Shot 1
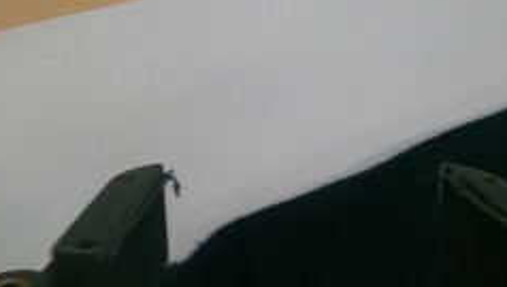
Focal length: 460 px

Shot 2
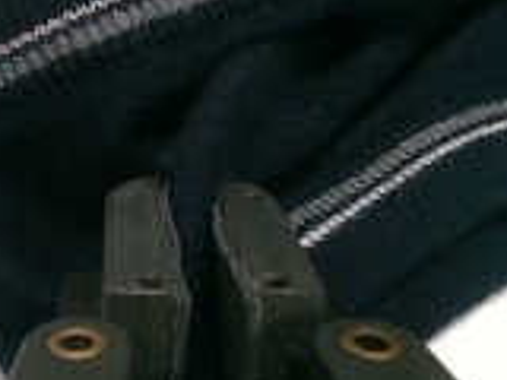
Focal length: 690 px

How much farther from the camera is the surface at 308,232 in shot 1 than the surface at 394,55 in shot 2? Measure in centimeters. 4.1
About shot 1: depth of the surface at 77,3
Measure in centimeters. 31.1
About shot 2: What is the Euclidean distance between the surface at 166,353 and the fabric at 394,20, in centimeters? 9.3
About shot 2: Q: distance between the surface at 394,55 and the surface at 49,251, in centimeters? 8.2
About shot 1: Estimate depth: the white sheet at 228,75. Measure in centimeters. 25.4
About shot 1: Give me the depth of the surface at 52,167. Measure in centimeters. 20.4
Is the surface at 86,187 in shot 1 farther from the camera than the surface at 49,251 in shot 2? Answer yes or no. yes
